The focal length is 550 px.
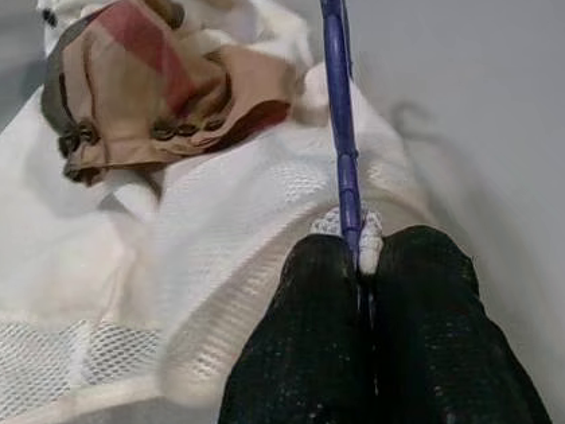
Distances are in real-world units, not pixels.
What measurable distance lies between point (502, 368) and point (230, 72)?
0.814ft

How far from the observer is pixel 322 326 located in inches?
2.64

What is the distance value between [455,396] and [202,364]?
0.07 meters

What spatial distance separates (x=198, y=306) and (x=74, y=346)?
0.397ft

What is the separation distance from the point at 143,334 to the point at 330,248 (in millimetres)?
144

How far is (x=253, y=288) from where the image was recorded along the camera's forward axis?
4.50 inches

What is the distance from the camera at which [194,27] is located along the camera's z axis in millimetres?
310

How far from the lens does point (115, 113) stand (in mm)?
263

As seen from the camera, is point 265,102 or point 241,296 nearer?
point 241,296

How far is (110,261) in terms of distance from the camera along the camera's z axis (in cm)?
25.6

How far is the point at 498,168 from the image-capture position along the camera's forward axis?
280 mm

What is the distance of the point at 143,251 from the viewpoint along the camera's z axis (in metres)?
0.25

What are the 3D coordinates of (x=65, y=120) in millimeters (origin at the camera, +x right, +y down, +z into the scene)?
(-105, -45, 268)

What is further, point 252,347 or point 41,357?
point 41,357

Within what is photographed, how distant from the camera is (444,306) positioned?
68mm

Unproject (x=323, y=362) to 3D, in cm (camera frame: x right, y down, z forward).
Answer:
(0.5, 1.7, 6.2)

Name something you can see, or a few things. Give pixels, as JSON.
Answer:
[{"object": "mesh fabric", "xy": [23, 377]}]
